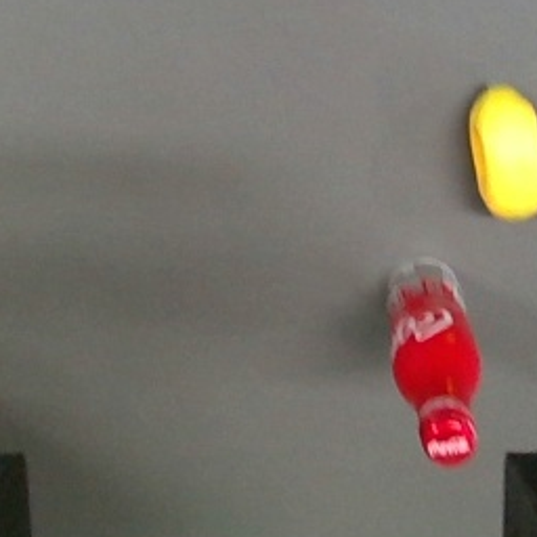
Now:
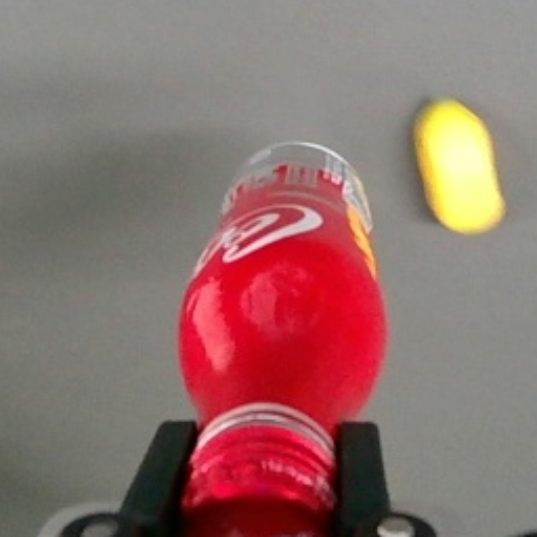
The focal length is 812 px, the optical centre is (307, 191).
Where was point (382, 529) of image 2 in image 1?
on the gripper
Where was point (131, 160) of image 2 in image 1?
[186, 126]
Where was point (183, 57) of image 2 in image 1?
[245, 28]
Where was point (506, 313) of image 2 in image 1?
out of view
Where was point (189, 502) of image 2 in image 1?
on the gripper
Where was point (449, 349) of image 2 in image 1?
[488, 348]
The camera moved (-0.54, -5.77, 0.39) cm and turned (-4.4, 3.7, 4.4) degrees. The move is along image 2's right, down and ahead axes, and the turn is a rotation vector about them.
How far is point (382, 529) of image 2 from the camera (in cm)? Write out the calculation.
Same point in image 1: it moves with the camera, so can't triangulate
Depth ≈ 10.9 cm
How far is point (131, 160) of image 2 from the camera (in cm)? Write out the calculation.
Same point in image 1: (186, 126)
Lens distortion: small
Corrected for the turn = (186, 126) rotated by (4.4, -3.7, -4.4) degrees = (123, 73)
Disparity in y = 73 - 160 = -87 px
Pixels from centre = 73 - 191 = -118 px
Depth = (focal length · move down - pixels from centre · move ahead) / disparity = (812 · (-5.77) - (-118) · 0.39) / (-87) = (-4685.24 - (-46.02)) / (-87) = -4639.22 / (-87) = 53.3 cm
